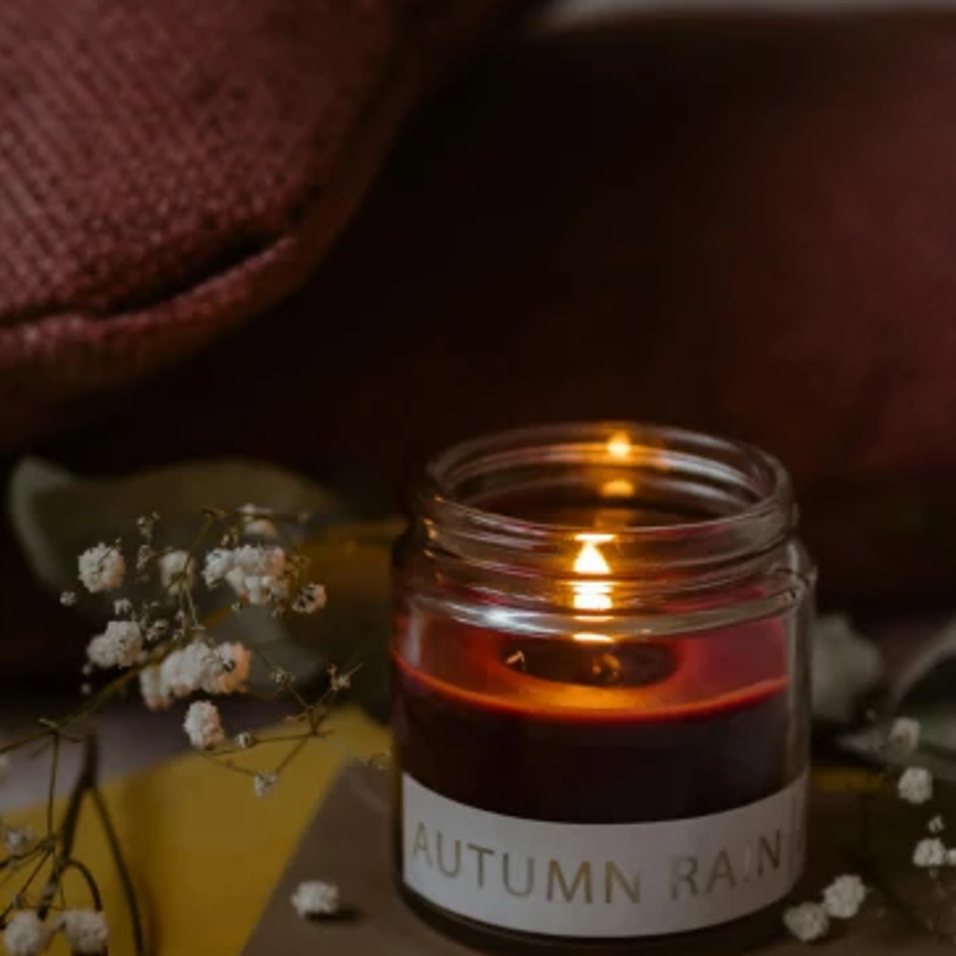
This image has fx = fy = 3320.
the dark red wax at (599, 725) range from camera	539 mm
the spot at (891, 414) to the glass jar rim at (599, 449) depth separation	154 mm
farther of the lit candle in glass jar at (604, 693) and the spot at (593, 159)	The spot at (593, 159)
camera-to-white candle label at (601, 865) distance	546 mm
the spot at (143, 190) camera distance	618 mm
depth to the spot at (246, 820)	614 mm
